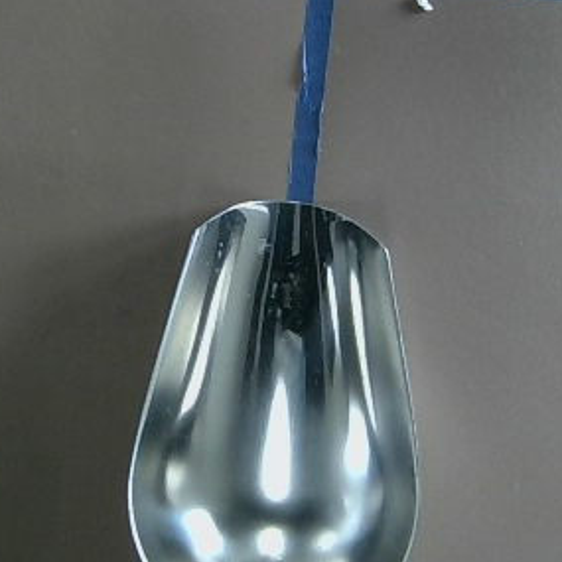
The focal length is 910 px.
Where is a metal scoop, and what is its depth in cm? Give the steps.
Location: (273, 468)
Edges: (140, 421), (411, 421)
Size in pixels = 411 − 140 = 271 px
Real size ≈ 9.5 cm
Depth = focal length × real size / size in pixels = 910 × 9.5 / 271 = 31.9 cm
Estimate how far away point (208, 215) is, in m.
0.351
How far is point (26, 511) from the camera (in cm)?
35.7
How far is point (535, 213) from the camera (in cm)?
33.9
